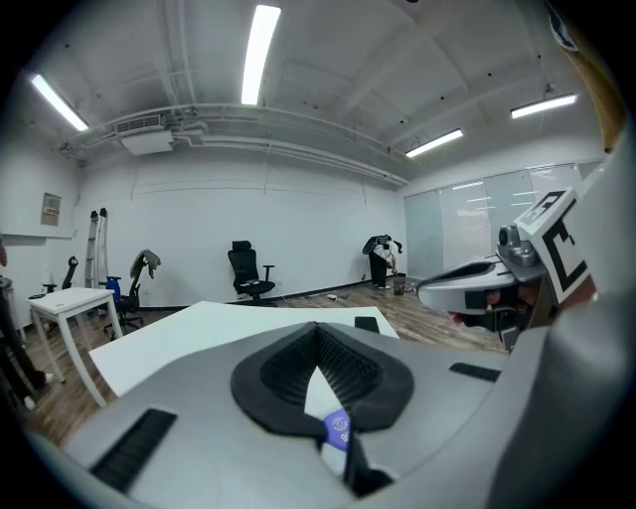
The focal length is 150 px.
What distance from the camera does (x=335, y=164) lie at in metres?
2.828

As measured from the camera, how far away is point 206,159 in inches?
82.48

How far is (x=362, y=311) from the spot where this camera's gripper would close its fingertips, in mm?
530

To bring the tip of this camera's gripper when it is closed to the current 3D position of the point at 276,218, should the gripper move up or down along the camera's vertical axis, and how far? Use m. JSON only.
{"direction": "up", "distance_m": 0.657}

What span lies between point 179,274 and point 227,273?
2.727ft

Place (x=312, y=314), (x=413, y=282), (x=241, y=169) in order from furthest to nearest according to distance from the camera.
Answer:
(x=413, y=282)
(x=241, y=169)
(x=312, y=314)

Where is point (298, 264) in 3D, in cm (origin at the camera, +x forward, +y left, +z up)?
(292.4, 34.6, -28.6)

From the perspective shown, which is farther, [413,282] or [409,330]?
[413,282]

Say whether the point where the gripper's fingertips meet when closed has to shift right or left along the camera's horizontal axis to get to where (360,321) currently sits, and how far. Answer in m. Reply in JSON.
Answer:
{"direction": "right", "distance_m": 0.141}

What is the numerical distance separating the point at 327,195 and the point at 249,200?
1614 millimetres

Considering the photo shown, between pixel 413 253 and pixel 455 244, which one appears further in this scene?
pixel 413 253

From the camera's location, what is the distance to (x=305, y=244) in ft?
9.744

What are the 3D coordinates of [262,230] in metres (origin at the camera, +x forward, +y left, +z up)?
(2.607, 0.963, 0.368)

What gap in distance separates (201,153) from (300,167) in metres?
1.962

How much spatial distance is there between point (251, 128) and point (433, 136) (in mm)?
4231

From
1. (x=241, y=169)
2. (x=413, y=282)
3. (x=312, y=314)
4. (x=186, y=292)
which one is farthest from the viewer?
(x=413, y=282)

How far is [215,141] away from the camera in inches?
70.55

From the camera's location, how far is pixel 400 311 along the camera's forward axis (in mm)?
2003

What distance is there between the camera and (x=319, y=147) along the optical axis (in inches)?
115.24

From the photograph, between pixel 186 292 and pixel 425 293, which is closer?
pixel 425 293

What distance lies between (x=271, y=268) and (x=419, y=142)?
4.741 metres

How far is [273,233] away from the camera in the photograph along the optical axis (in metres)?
2.693

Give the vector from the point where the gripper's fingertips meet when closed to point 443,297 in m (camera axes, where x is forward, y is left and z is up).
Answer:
(0.012, -0.122, 0.005)

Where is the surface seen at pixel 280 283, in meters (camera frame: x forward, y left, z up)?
(2.779, 0.676, -0.639)

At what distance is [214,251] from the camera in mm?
2241

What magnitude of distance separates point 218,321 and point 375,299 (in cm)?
266.4

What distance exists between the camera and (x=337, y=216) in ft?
10.726
